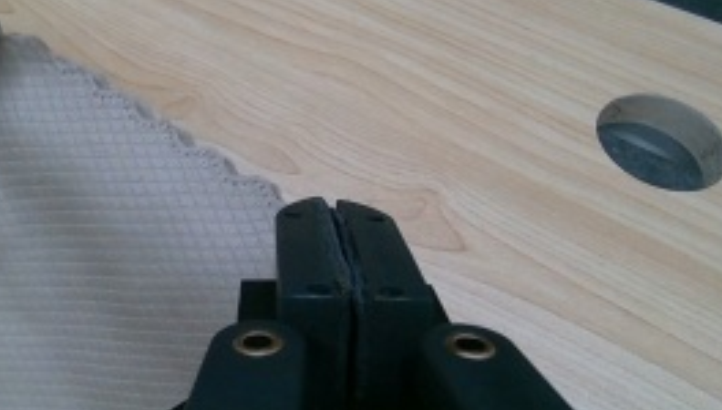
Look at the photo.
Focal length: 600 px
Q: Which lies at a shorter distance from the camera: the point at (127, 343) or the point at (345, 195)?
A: The point at (127, 343).
